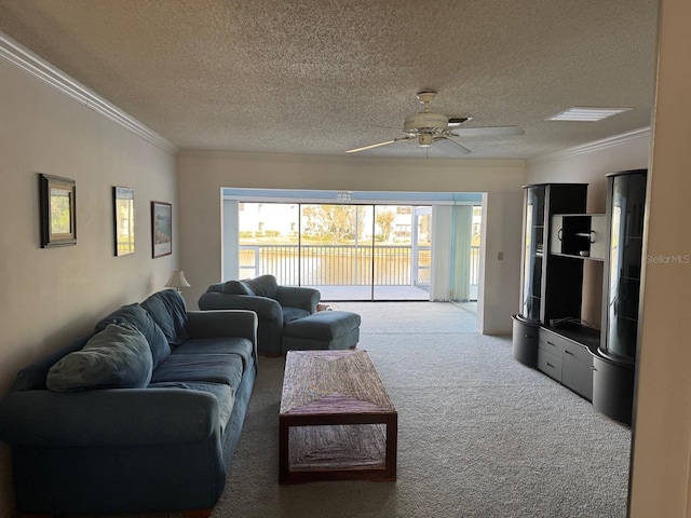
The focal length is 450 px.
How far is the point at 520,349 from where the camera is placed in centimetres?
478

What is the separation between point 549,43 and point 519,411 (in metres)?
2.67

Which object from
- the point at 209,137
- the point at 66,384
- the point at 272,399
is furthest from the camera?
the point at 209,137

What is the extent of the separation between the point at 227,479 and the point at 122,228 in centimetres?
221

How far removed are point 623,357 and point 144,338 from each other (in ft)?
11.2

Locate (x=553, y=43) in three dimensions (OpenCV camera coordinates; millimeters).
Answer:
(966, -1001, 2096)

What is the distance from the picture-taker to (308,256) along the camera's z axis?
30.1 feet

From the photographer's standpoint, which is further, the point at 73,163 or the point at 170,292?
the point at 170,292

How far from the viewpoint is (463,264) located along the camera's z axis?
29.0 ft

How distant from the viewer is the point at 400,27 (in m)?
1.94

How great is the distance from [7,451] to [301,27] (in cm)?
247

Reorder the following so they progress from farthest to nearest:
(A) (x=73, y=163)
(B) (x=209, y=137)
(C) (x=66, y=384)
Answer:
(B) (x=209, y=137)
(A) (x=73, y=163)
(C) (x=66, y=384)

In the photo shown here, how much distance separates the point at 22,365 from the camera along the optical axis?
91.9 inches

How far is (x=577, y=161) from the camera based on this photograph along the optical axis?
491cm

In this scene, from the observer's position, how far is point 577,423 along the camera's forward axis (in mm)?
3369

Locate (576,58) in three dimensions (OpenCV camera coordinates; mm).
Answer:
(1167, -1014, 2281)

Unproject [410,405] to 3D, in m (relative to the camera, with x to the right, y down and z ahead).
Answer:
(0.52, 1.17, 3.61)

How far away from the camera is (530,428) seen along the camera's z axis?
3250 mm

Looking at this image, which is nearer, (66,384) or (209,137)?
(66,384)

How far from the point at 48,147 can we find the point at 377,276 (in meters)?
7.38

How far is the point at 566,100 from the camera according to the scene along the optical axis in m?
3.05

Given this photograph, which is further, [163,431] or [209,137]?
[209,137]

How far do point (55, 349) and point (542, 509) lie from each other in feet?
9.38
